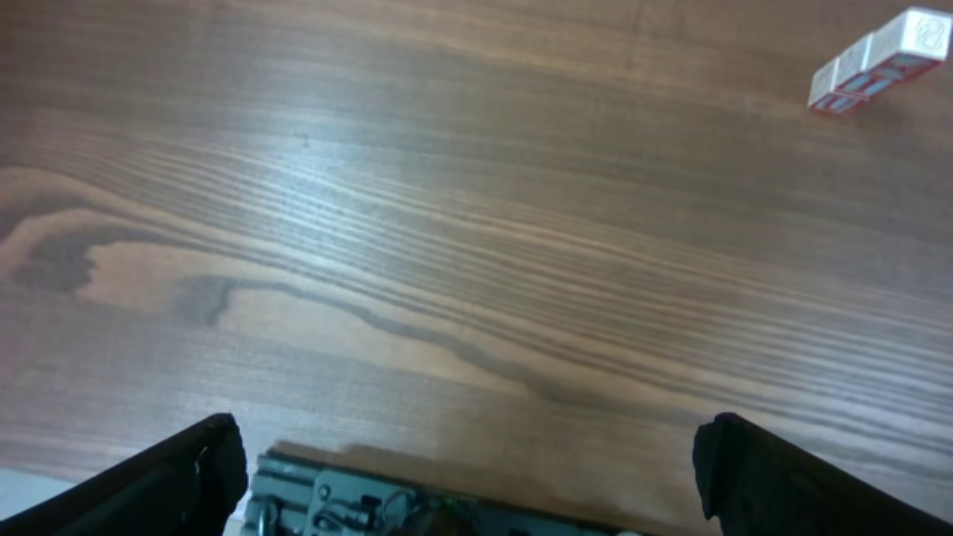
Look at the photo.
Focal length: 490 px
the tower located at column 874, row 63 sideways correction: Right 280 mm.
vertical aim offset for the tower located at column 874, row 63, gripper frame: Up 54 mm.
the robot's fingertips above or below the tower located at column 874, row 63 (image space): Below.
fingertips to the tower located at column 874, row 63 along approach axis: 298 mm.
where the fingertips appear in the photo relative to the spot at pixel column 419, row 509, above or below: Above.
